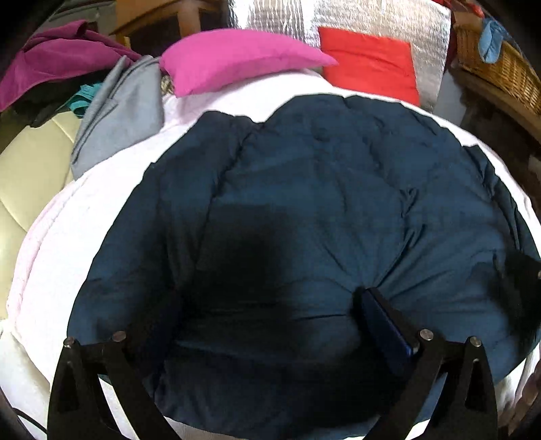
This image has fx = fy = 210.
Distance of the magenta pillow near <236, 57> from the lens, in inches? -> 12.3 inches.
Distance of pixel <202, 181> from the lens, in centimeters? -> 13.8 centimeters.
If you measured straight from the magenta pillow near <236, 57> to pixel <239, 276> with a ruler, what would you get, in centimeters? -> 43.6 centimeters.
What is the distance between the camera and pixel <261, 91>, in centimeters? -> 40.1 centimeters.
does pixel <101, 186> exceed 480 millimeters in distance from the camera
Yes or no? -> No.
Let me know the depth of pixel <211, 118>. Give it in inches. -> 8.2 inches.
